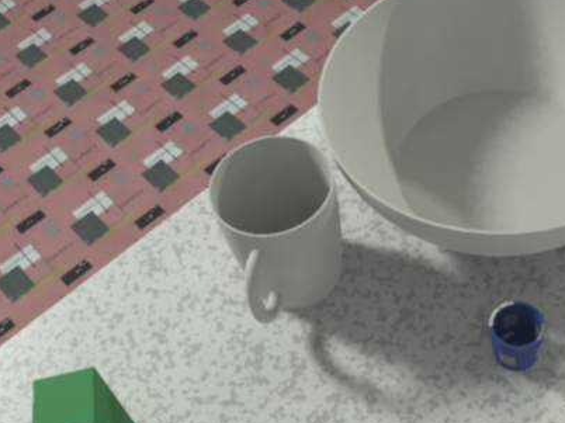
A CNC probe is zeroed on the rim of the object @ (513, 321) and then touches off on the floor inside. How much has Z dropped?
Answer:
Approximately 3.4 cm.
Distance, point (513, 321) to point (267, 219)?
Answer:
Approximately 19.6 cm.
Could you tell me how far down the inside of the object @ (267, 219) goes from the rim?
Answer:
Approximately 10.0 cm.
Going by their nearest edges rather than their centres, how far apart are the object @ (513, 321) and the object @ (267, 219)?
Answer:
Approximately 11.5 cm.
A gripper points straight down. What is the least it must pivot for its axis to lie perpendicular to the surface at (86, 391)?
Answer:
Approximately 2 deg.
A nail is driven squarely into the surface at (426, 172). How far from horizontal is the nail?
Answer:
Approximately 90 deg.
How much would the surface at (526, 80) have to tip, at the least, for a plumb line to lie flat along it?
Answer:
Approximately 42 deg.
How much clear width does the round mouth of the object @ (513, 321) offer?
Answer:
Approximately 3.1 cm.
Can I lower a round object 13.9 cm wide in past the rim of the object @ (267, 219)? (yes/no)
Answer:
No.
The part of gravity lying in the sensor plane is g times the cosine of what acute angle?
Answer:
Approximately 52 deg.
